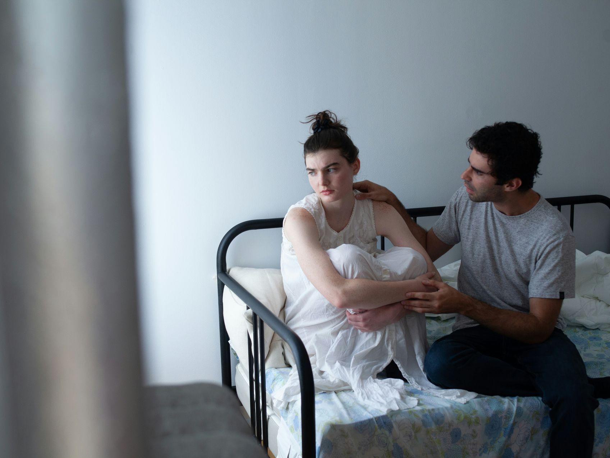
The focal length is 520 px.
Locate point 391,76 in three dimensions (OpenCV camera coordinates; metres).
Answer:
(0.37, -0.66, 2.27)

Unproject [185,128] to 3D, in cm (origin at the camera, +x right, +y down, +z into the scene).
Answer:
(-46, -38, 198)

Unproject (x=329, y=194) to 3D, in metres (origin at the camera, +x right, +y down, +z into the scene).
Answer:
(0.08, -0.11, 1.70)

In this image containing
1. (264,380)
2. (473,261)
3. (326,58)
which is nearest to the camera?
(264,380)

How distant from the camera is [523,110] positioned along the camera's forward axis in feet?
8.26

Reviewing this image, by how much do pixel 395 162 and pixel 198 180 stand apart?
88cm

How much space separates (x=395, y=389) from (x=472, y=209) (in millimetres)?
719

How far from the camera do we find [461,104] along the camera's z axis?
2406 millimetres

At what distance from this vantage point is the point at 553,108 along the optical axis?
2.58 m

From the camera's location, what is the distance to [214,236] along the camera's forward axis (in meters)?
2.08

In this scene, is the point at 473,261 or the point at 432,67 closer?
the point at 473,261

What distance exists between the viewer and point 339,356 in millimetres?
1546

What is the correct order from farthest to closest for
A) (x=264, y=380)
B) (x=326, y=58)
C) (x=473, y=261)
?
1. (x=326, y=58)
2. (x=473, y=261)
3. (x=264, y=380)

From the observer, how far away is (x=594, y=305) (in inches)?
85.7

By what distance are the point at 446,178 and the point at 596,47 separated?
1.06 meters

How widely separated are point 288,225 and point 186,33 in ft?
2.85

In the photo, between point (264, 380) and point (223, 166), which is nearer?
point (264, 380)

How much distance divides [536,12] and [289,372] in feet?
6.71

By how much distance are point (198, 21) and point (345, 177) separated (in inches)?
33.3

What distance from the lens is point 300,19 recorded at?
209 cm

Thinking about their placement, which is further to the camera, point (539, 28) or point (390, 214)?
point (539, 28)

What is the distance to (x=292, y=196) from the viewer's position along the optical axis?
218 cm

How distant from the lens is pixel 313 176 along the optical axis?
171 centimetres
